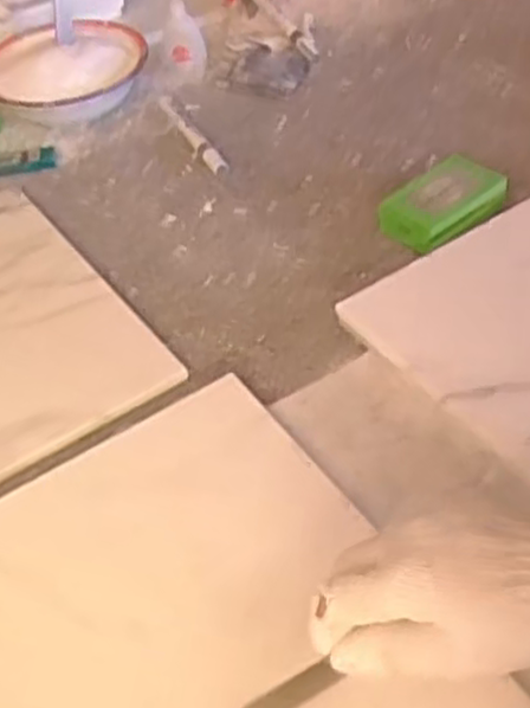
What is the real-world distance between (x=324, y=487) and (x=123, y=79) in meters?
0.51

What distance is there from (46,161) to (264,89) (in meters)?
0.23

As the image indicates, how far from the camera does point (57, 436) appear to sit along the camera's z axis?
1.919 feet

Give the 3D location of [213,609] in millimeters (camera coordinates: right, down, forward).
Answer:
(-28, 143, 480)

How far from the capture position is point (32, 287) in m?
0.69

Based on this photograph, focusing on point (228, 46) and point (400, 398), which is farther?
point (228, 46)

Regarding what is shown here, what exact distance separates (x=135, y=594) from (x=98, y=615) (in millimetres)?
22

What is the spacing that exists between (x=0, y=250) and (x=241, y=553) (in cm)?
37.3

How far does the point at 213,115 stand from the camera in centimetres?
86.2

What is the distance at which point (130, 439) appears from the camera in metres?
0.56

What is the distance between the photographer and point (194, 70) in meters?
0.94

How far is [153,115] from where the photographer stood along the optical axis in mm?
868

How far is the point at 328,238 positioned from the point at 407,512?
0.29 metres

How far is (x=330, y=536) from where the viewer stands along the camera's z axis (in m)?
0.50

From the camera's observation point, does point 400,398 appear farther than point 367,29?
No

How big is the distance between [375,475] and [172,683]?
0.17 meters

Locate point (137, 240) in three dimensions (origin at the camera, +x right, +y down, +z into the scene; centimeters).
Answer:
(-10.6, -9.4, 73.4)

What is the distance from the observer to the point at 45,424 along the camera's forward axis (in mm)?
591

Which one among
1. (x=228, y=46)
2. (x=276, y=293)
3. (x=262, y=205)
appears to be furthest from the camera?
(x=228, y=46)

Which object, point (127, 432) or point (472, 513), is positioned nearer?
point (472, 513)

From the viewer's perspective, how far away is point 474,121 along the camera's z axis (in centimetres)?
83.0

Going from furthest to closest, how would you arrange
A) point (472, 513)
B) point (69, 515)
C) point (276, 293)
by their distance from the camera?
1. point (276, 293)
2. point (69, 515)
3. point (472, 513)

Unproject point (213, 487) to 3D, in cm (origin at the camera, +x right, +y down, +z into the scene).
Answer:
(-3.1, 8.3, 53.3)
